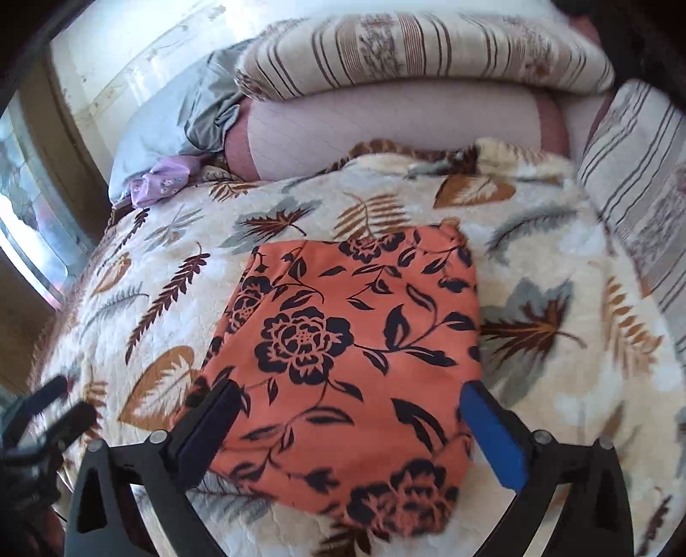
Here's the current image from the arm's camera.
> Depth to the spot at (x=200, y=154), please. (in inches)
19.6 in
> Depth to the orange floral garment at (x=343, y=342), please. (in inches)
8.0 in
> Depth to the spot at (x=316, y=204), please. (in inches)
15.7 in
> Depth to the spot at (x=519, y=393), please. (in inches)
7.3 in
